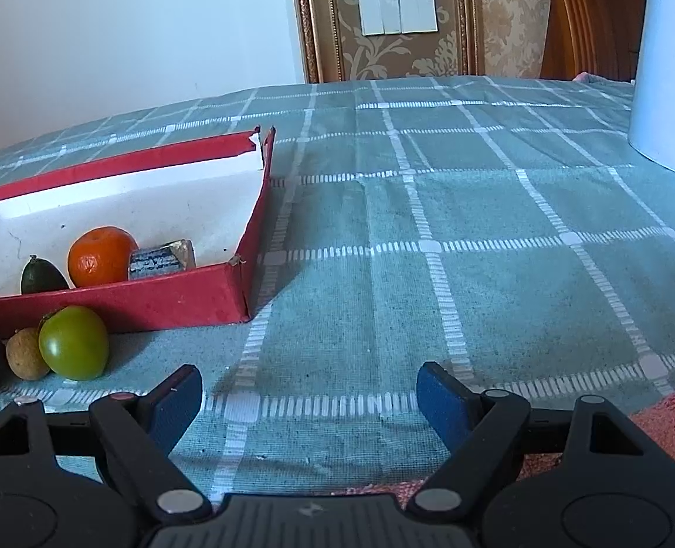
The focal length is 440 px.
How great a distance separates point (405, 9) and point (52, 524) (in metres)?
0.967

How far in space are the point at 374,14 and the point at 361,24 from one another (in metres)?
0.037

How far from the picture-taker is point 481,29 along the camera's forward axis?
2.836 feet

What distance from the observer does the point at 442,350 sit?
0.180 m

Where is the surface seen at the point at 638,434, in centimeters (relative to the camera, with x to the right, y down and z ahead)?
(6.0, 3.2, 6.8)

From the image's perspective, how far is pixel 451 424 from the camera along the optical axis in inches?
4.19

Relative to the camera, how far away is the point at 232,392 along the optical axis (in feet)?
0.544

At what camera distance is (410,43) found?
83.4 centimetres

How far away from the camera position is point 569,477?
0.192 feet

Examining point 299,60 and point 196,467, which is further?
point 299,60

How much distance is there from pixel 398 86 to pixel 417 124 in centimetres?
19.2

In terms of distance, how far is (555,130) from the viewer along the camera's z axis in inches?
15.80

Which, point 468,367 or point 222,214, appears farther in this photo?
point 222,214

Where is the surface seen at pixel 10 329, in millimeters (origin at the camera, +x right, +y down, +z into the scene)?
(-176, 31, 188)

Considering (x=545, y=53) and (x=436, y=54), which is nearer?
(x=436, y=54)

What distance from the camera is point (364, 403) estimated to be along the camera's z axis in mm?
162

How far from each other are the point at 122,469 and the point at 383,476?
9.6cm

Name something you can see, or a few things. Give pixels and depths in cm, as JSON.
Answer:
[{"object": "bench", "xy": [432, 229], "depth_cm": 25.9}]
